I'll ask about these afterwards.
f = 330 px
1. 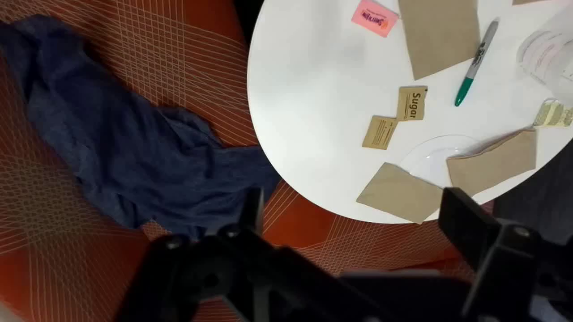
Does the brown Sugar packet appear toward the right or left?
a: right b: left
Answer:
a
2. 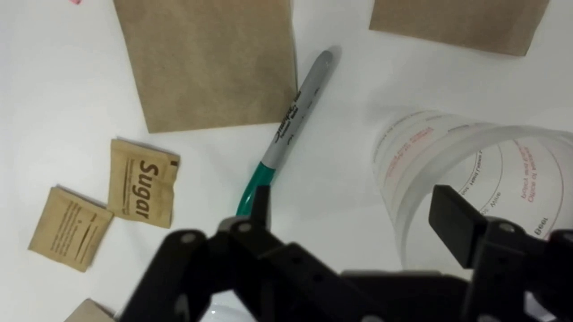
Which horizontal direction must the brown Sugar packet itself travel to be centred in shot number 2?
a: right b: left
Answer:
a
